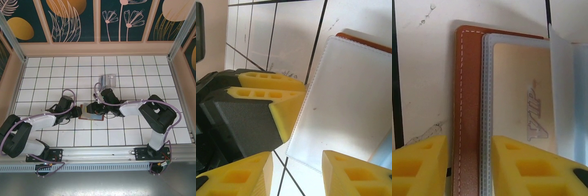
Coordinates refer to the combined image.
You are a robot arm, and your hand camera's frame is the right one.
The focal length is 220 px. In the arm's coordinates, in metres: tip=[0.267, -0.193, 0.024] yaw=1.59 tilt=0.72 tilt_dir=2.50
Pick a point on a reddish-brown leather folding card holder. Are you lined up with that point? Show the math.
Reddish-brown leather folding card holder: pixel (468, 98)
Where the gripper would land if lowered vertically: (460, 140)
Error right in the image ≈ 0.004 m
Error up in the image ≈ 0.020 m
Image right, in the arm's axes = (cos(yaw), sin(yaw)) = (cos(1.59), sin(1.59)) = (-0.019, 1.000)
Image up, in the arm's axes = (-sin(yaw), cos(yaw)) = (-1.000, -0.019)
Move = error right · image right + error up · image up = 0.004 · (-0.019, 1.000) + 0.020 · (-1.000, -0.019) = (-0.020, 0.004) m
Goal = tip + move = (0.267, -0.193) + (-0.020, 0.004) = (0.247, -0.189) m
Distance to move = √((-0.020)² + 0.004²) = 0.02040 m
Lined up (within 0.02 m)? 0.02040 ≥ 0.02, so no
